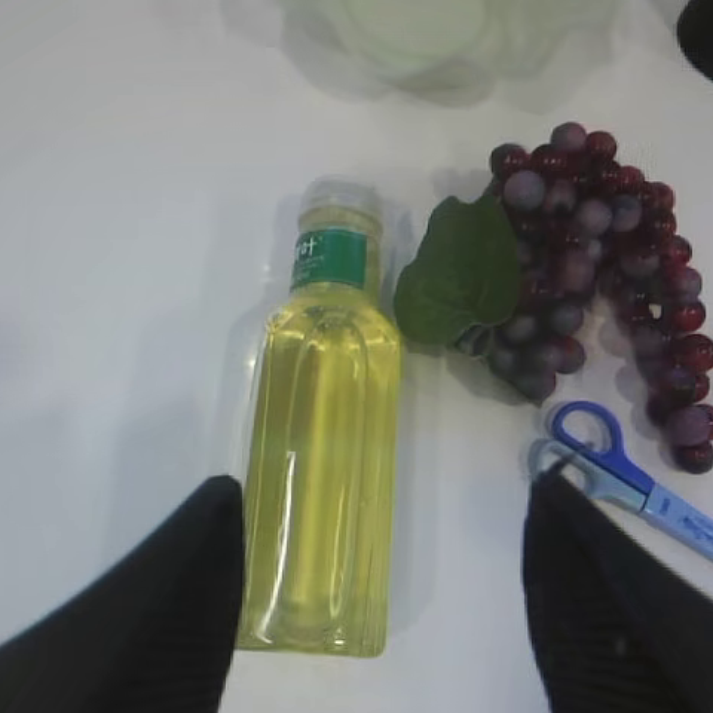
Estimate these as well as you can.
if the hand moves 8.4 centimetres straight ahead, does it still fall short of the blue scissors
Answer yes or no. -> yes
How far to the left or right of where the gripper is pointing is the bottle near <320, 482>? A rough figure will do. Say it as you would aloud. -> two centimetres left
What's the along-axis gap between the gripper tips and the bottle near <320, 482>? A rough figure will do. Say it as you would aloud. -> fourteen centimetres
is the blue scissors left of the jaws
Answer yes or no. -> no
